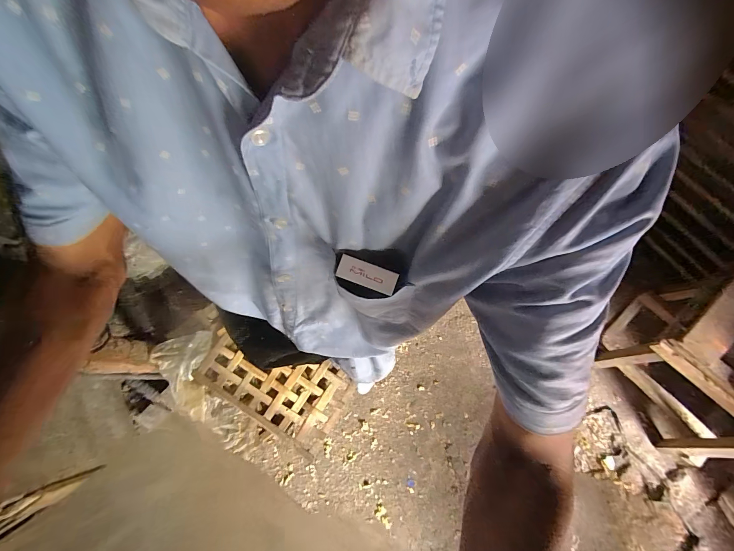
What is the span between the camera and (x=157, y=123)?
0.215 m

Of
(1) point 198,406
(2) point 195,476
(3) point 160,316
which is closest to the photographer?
(2) point 195,476

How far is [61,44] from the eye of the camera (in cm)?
19.5

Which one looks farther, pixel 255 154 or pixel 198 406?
pixel 198 406

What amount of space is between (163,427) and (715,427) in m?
1.795

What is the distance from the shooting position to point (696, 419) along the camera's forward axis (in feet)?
4.045

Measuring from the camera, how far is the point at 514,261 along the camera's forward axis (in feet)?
0.663

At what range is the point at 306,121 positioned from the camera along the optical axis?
19.0 cm

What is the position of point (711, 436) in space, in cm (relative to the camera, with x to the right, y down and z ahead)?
(128.7, 60.0, 119.7)

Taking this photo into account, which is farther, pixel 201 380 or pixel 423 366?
pixel 423 366

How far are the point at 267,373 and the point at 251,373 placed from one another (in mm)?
56

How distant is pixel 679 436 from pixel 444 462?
3.066 ft

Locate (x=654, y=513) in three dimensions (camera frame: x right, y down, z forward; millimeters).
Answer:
(1161, 961, 1294)

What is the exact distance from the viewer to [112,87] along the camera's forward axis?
19.5 centimetres

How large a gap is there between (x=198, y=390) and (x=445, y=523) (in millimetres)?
1074

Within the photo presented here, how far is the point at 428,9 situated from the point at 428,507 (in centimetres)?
158.6

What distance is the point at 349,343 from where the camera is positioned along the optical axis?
462mm

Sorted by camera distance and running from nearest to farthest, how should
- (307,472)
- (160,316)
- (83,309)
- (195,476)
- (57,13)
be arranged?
(57,13)
(83,309)
(195,476)
(307,472)
(160,316)

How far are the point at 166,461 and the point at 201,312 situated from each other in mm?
810

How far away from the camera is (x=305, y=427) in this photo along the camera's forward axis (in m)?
1.123

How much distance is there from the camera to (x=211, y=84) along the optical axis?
0.183 m

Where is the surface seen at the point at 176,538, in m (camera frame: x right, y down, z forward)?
(-0.261, 0.359, 0.439)

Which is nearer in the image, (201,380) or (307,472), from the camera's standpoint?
(201,380)
